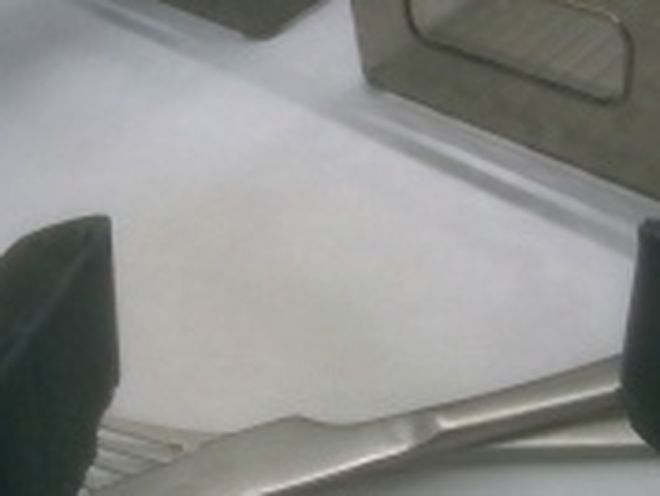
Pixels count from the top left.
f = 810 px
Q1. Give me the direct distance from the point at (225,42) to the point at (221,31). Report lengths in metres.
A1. 0.01 metres

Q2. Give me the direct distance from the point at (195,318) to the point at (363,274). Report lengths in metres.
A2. 0.05 metres

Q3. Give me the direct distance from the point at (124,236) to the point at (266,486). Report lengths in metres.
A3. 0.13 metres

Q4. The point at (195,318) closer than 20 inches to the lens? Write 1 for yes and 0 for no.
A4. 1

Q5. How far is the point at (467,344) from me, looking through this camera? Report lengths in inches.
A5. 9 inches

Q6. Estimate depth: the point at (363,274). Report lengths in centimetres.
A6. 26 centimetres

